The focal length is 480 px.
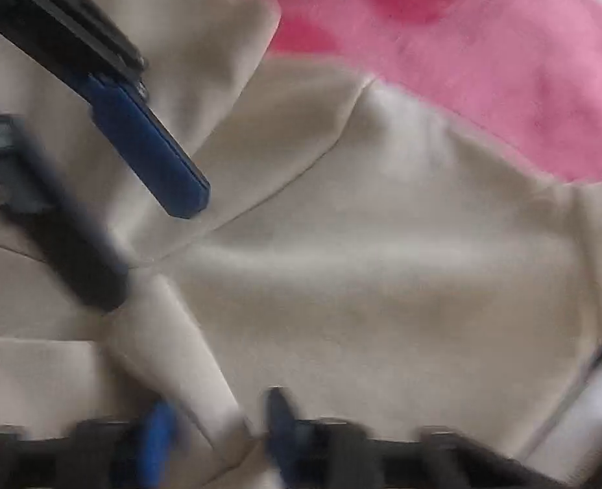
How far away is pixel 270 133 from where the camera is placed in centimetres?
23.1

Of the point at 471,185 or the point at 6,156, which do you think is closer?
the point at 6,156

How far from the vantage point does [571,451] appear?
7.82 inches

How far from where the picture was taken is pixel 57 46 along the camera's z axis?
0.512ft

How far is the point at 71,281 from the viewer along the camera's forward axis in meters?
0.13

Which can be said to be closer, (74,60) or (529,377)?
(74,60)

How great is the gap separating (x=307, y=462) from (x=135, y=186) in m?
0.15

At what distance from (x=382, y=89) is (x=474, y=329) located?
0.13m

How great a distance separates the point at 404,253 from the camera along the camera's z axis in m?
0.22

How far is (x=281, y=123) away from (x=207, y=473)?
166mm

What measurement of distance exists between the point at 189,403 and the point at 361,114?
16.9 cm

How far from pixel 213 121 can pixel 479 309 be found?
0.498 feet

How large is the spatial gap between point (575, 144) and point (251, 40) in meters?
0.22

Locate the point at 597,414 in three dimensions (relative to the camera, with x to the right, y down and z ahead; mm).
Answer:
(159, 83, 208)

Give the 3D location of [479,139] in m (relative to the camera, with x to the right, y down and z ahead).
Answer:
(0.101, -0.059, 0.253)

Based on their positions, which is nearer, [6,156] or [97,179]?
[6,156]

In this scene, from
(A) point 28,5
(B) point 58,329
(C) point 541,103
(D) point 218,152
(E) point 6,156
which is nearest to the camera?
(E) point 6,156

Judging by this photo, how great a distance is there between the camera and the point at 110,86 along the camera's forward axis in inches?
6.41

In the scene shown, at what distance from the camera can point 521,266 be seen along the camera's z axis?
0.22 m

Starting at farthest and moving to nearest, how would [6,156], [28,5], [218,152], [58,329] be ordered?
[218,152] > [58,329] > [28,5] > [6,156]

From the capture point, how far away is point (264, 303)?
202 millimetres

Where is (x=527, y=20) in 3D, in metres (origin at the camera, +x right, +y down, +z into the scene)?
(0.188, -0.180, 0.331)

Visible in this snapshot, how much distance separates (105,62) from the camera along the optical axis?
16.3cm
